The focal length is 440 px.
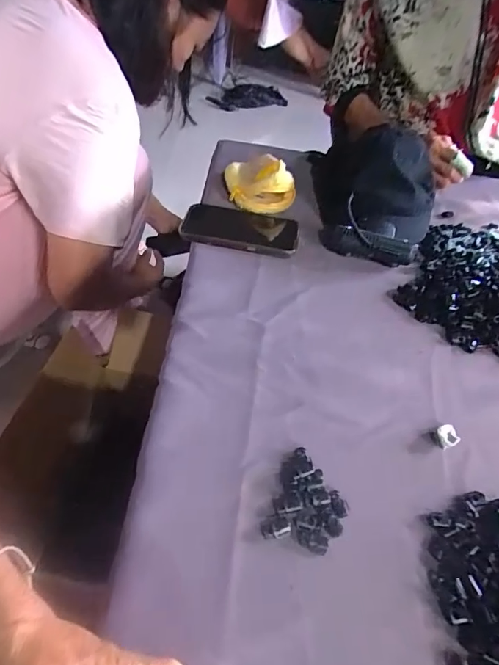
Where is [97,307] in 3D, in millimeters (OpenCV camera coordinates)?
(-261, -42, 757)

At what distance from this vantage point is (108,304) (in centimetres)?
76.7

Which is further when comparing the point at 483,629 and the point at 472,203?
the point at 472,203

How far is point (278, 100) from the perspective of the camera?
1.959 m

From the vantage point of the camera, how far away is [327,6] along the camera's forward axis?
1.693 metres

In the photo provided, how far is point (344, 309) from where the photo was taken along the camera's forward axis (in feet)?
1.643

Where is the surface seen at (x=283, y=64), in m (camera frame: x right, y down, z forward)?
(0.159, -1.246, 2.058)

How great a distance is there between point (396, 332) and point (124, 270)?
56.9 centimetres

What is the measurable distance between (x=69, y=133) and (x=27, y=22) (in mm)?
150

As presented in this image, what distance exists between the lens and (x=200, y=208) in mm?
593

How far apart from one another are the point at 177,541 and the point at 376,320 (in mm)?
309

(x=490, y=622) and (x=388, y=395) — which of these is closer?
(x=490, y=622)

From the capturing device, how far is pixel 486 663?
0.285 m

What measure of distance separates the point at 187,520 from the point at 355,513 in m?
0.130

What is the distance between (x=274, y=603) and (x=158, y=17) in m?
0.791

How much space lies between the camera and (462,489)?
370mm

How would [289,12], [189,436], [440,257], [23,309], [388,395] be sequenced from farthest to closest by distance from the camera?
[289,12]
[23,309]
[440,257]
[388,395]
[189,436]

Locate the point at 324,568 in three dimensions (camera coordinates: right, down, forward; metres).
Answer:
(0.054, 0.169, 0.316)

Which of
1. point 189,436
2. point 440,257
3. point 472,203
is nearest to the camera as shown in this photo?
point 189,436

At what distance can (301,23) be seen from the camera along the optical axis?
181.3 centimetres

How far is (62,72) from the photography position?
1.961 ft

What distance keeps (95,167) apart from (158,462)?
0.470 m
